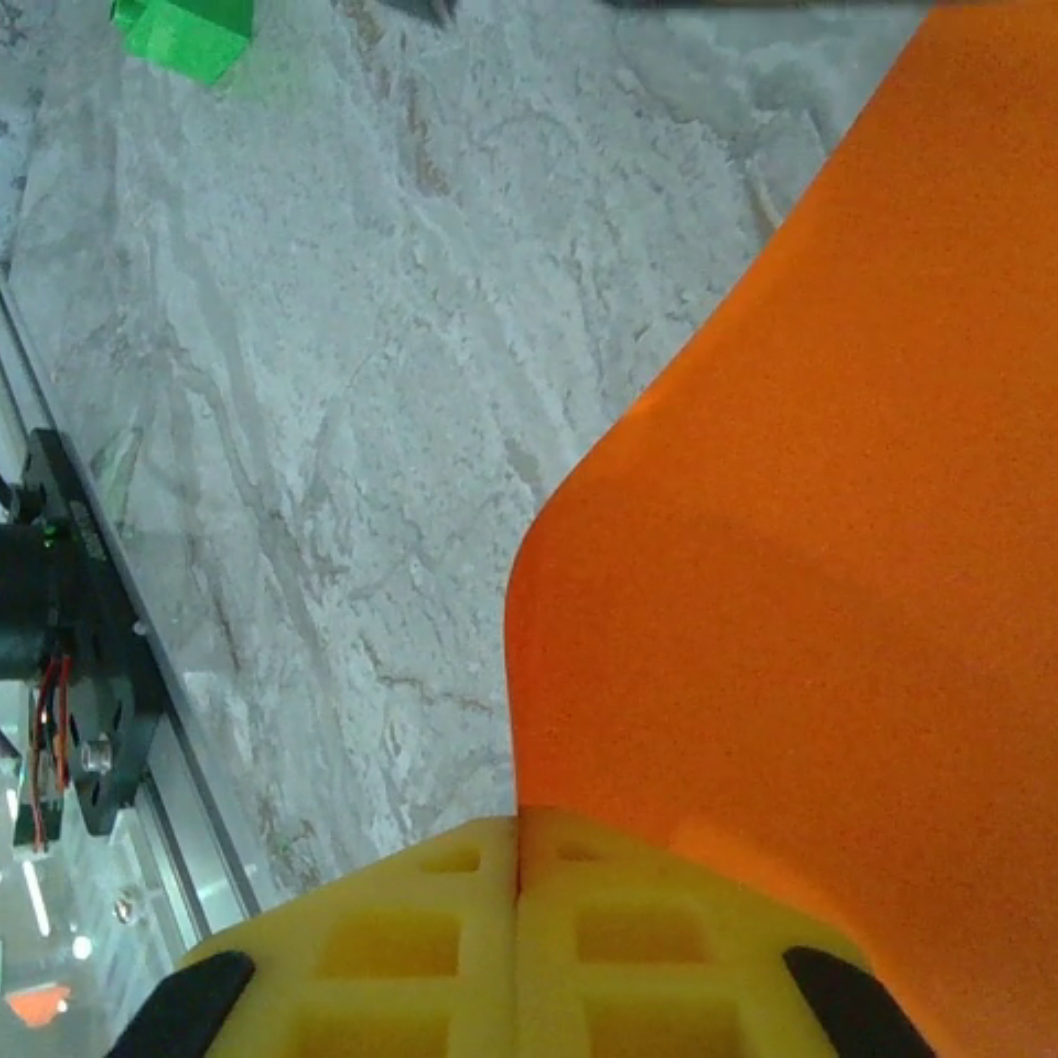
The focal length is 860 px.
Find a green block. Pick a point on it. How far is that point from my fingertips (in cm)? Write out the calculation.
Where the fingertips would meet: at (517, 856), depth ≈ 9.3 cm
Green block: at (192, 38), depth ≈ 25.6 cm
Ahead = object depth - fingertip depth = 25.6 - 9.3 = 16.3 cm
Right of the fingertips ≈ -9.6 cm
Down from the fingertips ≈ -18.3 cm
Straight-line distance = √(ahead² + right² + down²) = √(16.3² + (-9.6)² + (-18.3)²) = 26.3 cm
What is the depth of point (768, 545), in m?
0.11
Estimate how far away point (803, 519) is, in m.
0.11
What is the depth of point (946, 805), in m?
0.09
